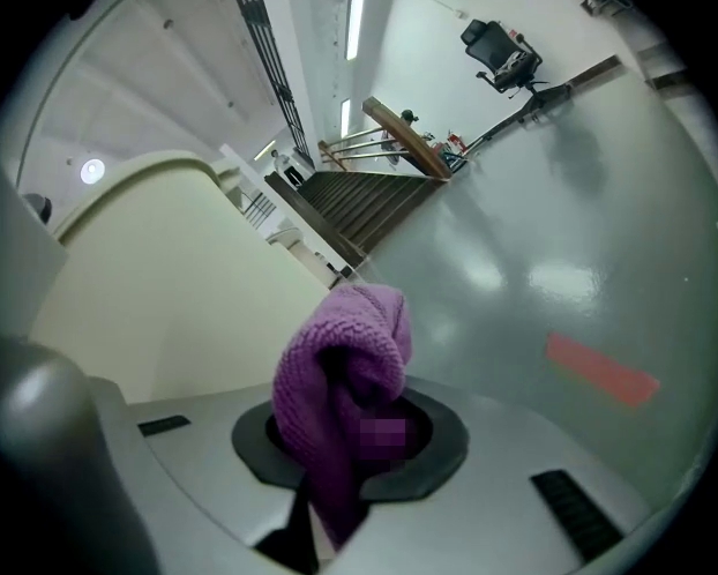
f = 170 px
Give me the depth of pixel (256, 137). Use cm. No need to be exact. I'd estimate 425 centimeters.
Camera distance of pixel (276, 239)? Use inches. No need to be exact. Its depth is about 57 inches.
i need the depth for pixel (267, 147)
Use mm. It's 4541 millimeters away.
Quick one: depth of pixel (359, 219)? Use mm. 2116 millimeters from the camera.
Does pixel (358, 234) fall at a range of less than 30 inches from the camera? No.
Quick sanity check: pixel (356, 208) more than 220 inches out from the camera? No.
